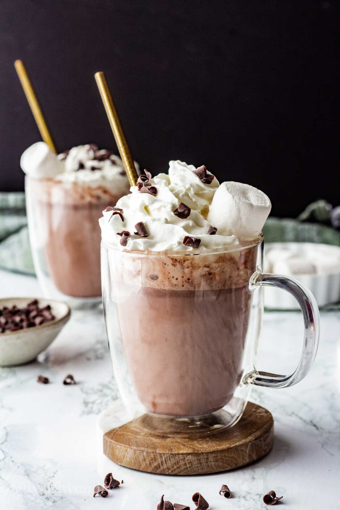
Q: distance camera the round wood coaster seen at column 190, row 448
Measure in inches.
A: ~19.2 inches
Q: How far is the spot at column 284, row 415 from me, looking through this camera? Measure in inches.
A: ~22.2 inches
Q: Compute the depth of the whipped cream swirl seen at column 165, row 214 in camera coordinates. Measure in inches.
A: ~19.1 inches
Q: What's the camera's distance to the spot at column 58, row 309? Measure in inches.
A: ~27.0 inches
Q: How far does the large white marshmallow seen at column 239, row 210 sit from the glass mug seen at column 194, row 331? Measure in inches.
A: ~2.7 inches
